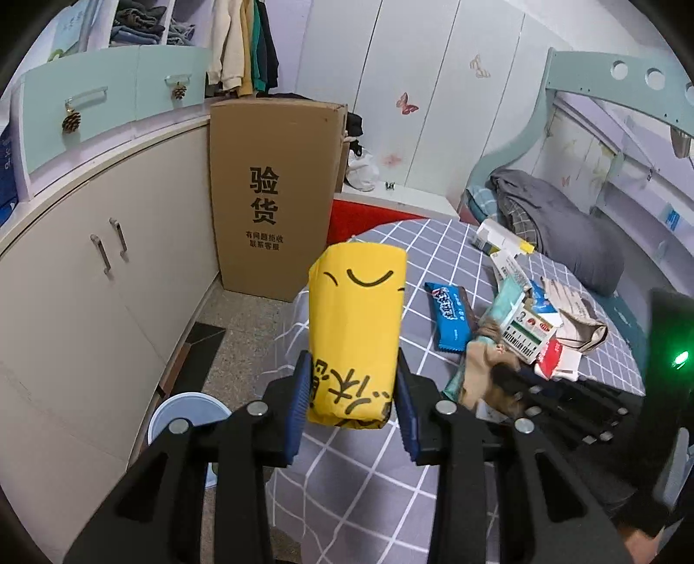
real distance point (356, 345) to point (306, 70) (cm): 154
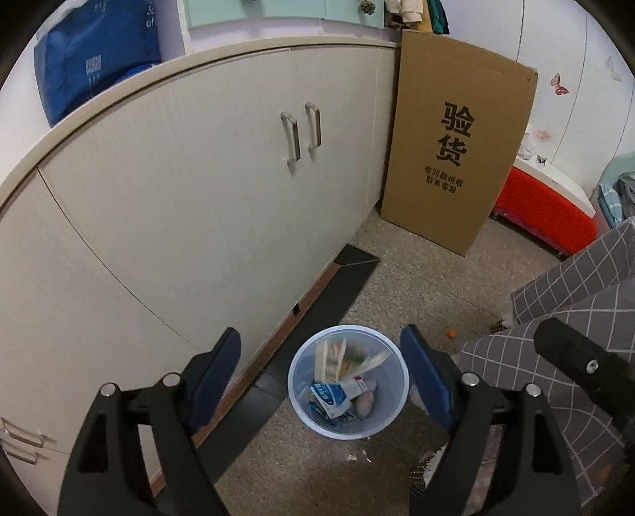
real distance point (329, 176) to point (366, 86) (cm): 28
